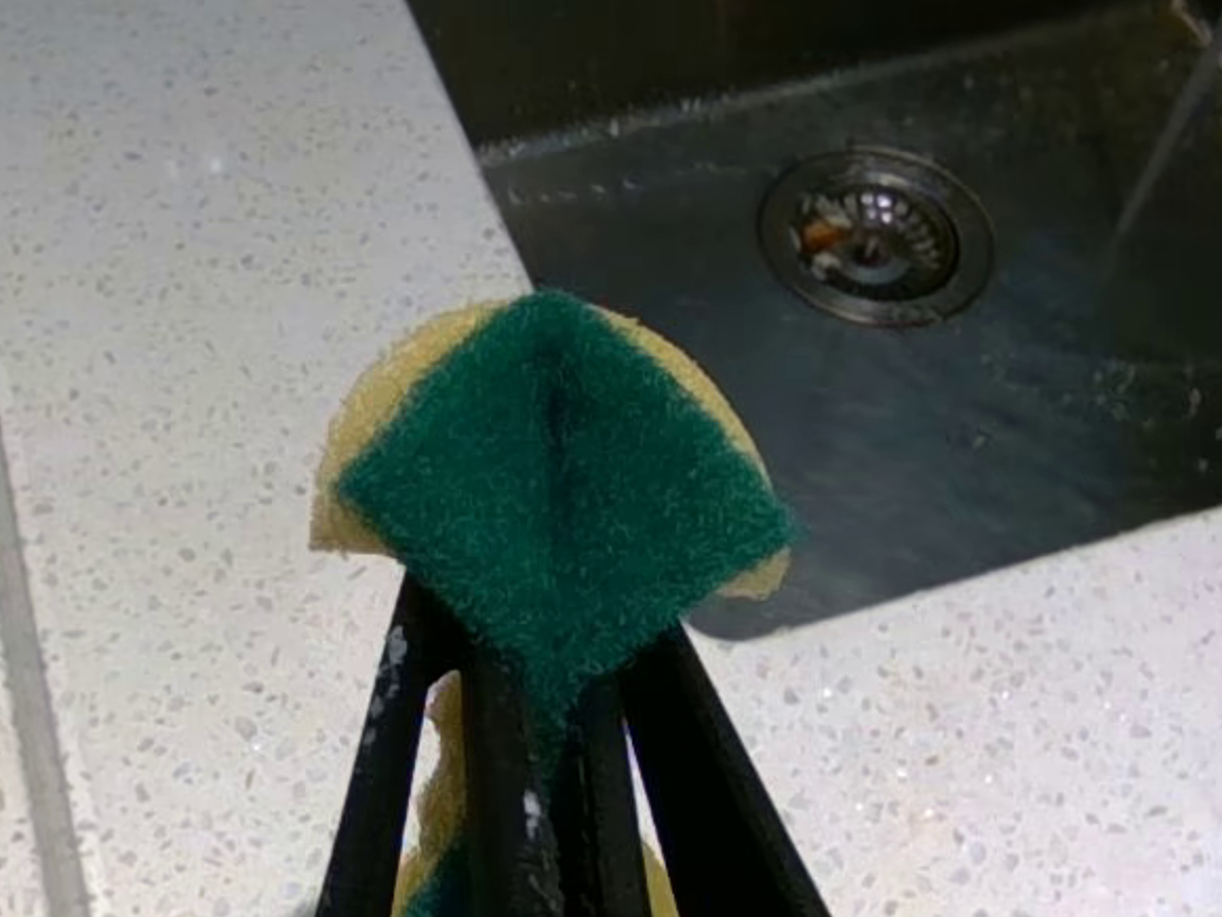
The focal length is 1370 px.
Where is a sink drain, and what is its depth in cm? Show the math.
Location: (879, 251)
Opposite edges: (761, 237), (989, 237)
Apparent span = 989 - 761 = 228 px
Physical span ≈ 11.6 cm
Distance from the camera = focal length * physical span / apparent span = 1370 * 11.6 / 228 = 69.7 cm
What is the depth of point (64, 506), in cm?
36.3
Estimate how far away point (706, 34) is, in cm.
68.3
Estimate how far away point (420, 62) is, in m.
0.45
